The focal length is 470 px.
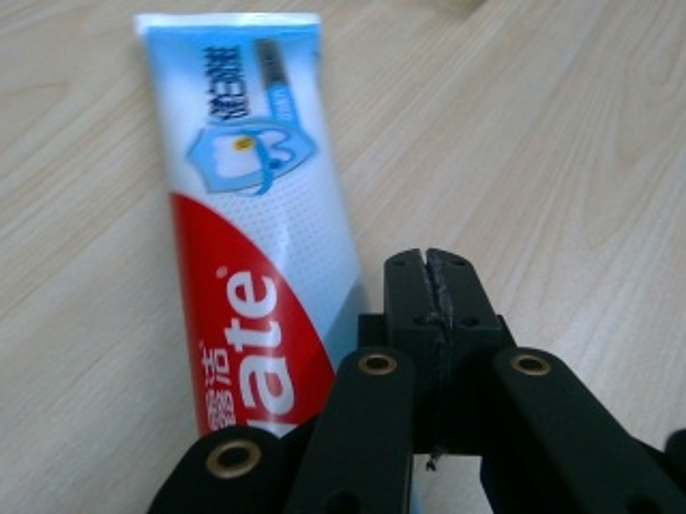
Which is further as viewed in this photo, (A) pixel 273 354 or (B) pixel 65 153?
(B) pixel 65 153

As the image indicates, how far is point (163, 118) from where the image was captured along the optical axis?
0.417 feet

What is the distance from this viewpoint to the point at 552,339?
13.0 centimetres

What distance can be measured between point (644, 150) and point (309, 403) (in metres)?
0.16

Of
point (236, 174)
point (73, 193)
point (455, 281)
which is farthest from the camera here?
point (73, 193)

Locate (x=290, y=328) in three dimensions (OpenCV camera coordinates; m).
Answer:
(-0.011, 0.016, 0.103)

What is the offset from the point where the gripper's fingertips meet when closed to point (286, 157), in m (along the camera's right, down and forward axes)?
(-0.034, -0.031, 0.005)

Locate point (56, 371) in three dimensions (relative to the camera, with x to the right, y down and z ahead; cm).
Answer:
(-6.8, 2.7, 11.6)

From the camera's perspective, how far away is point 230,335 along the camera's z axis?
102 millimetres

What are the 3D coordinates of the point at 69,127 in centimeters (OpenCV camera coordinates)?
(-8.2, -3.9, 14.6)

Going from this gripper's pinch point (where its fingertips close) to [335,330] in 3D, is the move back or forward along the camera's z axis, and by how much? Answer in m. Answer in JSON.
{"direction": "back", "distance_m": 0.021}

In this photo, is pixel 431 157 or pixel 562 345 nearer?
pixel 562 345

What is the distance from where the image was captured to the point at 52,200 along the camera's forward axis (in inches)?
5.34

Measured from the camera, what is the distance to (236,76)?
0.13 meters

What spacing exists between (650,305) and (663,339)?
1.1 centimetres

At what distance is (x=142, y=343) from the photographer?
12.1 centimetres

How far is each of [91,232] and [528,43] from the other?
0.17m

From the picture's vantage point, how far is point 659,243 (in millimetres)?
148

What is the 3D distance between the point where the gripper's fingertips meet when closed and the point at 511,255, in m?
0.04

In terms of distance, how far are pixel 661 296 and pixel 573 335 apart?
1.43 inches

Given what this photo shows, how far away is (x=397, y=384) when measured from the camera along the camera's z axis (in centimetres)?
6.6

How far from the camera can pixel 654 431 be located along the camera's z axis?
0.12 metres

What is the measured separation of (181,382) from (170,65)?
0.09 metres

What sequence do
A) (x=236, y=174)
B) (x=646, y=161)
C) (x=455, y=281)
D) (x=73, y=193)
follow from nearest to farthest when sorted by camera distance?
(x=455, y=281) < (x=236, y=174) < (x=73, y=193) < (x=646, y=161)

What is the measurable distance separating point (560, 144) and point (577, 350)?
7.7 centimetres

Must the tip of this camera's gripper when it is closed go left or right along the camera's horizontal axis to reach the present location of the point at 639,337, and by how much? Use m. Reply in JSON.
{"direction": "right", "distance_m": 0.070}

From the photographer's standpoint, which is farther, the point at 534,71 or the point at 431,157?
the point at 534,71
